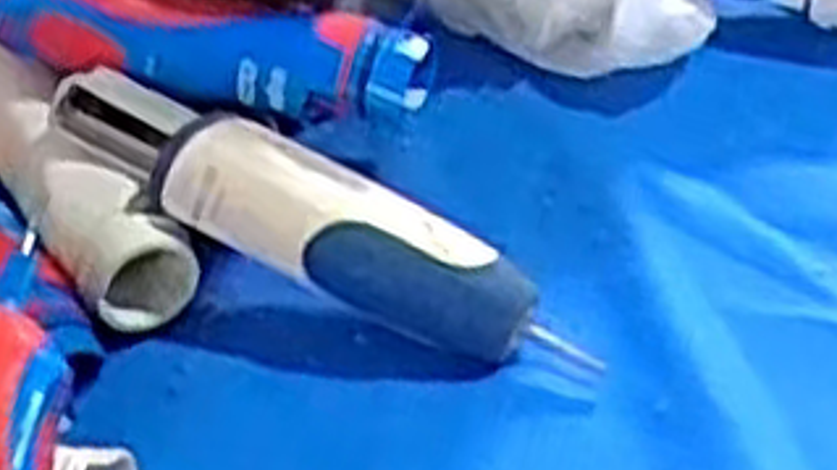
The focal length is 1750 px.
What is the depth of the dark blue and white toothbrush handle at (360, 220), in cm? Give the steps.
Opposite edges: (54, 92), (603, 367)
Real size ~ 15.5 cm
Apparent size = sqrt((603 - 54)**2 + (367 - 92)**2) = 614 px
Distance = focal length * real size / apparent size = 1750 * 15.5 / 614 = 44.2 cm
